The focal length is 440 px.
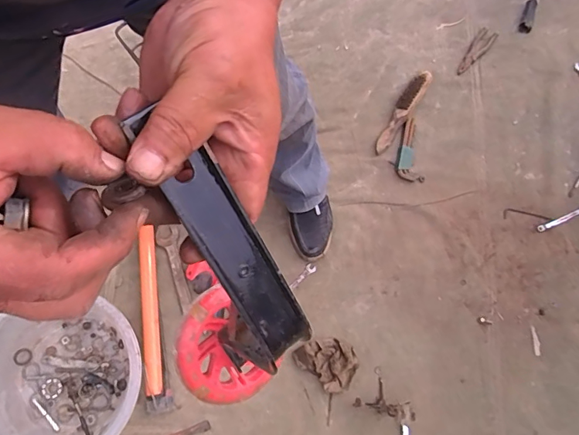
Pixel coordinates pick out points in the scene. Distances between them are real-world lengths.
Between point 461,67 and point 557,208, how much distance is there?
0.443 m

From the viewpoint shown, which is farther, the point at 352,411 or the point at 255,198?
the point at 352,411

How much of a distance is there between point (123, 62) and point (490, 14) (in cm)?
103.6

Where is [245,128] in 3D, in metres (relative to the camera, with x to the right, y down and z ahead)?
(-0.023, -0.046, 0.230)

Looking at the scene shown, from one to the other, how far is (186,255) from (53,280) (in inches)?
3.13

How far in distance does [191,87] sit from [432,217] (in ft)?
3.185

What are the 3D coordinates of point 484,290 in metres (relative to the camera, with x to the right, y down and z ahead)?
(0.442, 0.166, 1.028)

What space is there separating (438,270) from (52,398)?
0.906 meters

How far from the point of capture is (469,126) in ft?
3.797

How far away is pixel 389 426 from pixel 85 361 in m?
0.672

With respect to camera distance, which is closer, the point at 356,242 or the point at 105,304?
the point at 105,304

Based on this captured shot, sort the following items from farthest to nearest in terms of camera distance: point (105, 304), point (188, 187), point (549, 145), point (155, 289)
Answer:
point (549, 145)
point (155, 289)
point (105, 304)
point (188, 187)

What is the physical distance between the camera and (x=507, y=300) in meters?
1.021

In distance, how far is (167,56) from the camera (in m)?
0.216

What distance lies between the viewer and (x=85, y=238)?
0.172m

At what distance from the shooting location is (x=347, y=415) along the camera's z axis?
960 millimetres

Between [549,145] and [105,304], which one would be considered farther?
[549,145]

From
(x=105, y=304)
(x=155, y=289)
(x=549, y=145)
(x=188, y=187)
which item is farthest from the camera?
(x=549, y=145)

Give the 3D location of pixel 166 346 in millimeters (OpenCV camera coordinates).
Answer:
(-277, 289, 992)

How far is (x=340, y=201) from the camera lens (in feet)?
3.594

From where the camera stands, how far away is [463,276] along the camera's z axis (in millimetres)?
1042

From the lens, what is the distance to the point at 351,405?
37.96 inches

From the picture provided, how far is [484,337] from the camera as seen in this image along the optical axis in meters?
0.988
